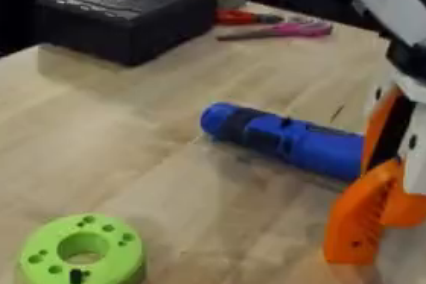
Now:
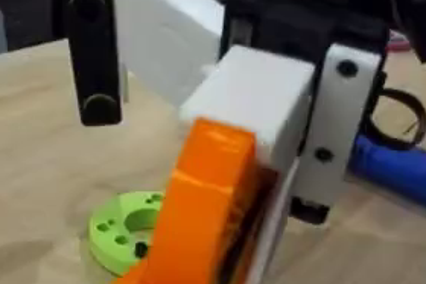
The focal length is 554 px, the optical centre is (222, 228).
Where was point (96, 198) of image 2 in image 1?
[27, 228]
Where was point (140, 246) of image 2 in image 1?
[75, 273]
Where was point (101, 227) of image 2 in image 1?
[32, 258]
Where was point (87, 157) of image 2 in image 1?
[13, 187]
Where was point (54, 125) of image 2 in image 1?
out of view
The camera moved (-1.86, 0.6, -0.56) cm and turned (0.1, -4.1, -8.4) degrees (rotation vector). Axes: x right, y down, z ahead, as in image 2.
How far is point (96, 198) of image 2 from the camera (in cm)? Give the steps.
Same point in image 1: (27, 228)
Lens distortion: small
With the camera's turn undone = (27, 228) rotated by (-0.1, 4.1, 8.4) degrees = (72, 204)
Disparity in x = 72 − 96 = -24 px
Pixels from centre = 72 − 222 = -150 px
Depth = (focal length × move right − pixels from centre × move ahead) / disparity = (554 × (-1.86) − (-150) × (-0.56)) / (-24) = (-1030.44 − 84) / (-24) = -1114.44 / (-24) = 46.4 cm
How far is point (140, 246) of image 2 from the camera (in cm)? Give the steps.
Same point in image 1: (75, 273)
Lens distortion: small
With the camera's turn undone = (75, 273) rotated by (-0.1, 4.1, 8.4) degrees = (112, 254)
Disparity in x = 112 − 140 = -28 px
Pixels from centre = 112 − 222 = -110 px
Depth = (focal length × move right − pixels from centre × move ahead) / disparity = (554 × (-1.86) − (-110) × (-0.56)) / (-28) = (-1030.44 − 61.6) / (-28) = -1092.04 / (-28) = 39.0 cm
